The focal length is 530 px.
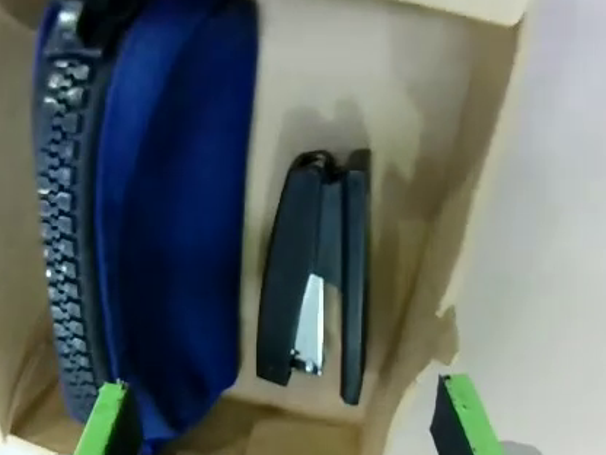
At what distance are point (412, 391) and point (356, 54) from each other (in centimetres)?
13.9

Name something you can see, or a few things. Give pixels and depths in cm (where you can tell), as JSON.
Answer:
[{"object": "stapler", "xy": [316, 282], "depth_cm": 24.6}, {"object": "pouch", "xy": [163, 191], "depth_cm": 19.2}, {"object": "box", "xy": [463, 162]}]

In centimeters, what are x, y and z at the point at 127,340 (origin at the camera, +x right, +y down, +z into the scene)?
(-6.7, 4.3, 19.1)

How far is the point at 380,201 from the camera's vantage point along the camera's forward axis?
24.3 centimetres

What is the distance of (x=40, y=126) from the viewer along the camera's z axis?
0.151 meters

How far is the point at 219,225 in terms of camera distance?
0.775 ft

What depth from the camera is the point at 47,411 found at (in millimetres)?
247

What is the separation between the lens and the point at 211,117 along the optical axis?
0.670 ft

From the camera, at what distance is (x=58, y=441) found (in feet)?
0.773

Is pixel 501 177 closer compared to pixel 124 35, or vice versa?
pixel 124 35

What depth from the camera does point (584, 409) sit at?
273mm

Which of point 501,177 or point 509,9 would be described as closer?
point 509,9

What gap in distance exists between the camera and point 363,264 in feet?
0.732

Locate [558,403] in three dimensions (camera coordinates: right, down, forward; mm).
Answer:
(151, 99, 274)

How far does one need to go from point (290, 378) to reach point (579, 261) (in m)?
0.167

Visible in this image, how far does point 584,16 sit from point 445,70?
71 mm

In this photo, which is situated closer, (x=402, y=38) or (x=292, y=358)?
(x=402, y=38)

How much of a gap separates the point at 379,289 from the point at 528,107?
0.370 ft
